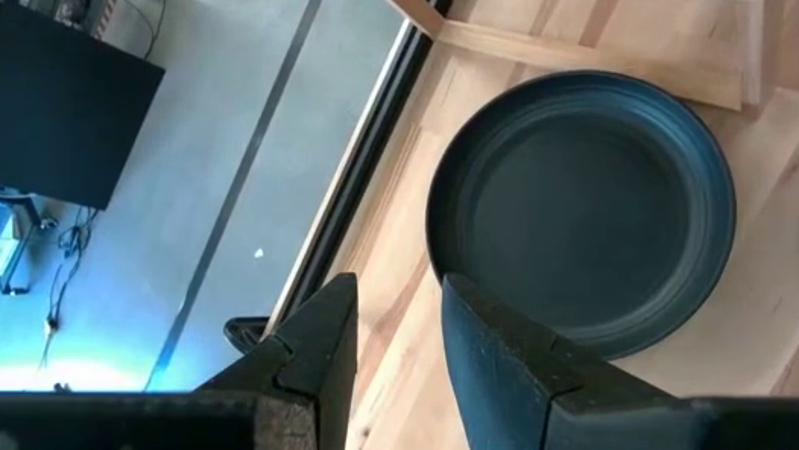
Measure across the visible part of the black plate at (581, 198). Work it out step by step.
True size ≈ 19.2 cm
Edge pixels: (454, 137), (722, 266)
Apparent size = sqrt((722 - 454)^2 + (266 - 137)^2) = 297 px
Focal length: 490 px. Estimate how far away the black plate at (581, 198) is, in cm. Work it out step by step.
Distance from the camera = focal length * true size / apparent size = 490 * 19.2 / 297 = 31.7 cm
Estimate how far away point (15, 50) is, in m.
2.15
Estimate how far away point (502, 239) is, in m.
0.37
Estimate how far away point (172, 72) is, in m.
2.51
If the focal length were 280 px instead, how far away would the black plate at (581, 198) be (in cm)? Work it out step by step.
Distance from the camera = focal length * true size / apparent size = 280 * 19.2 / 297 = 18.1 cm
